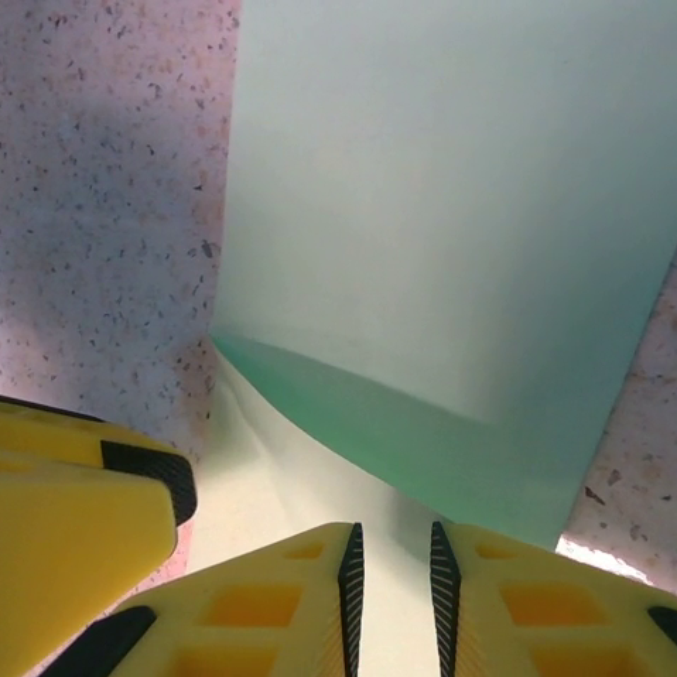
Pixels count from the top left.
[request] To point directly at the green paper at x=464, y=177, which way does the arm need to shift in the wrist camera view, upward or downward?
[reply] up
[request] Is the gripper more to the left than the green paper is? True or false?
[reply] true
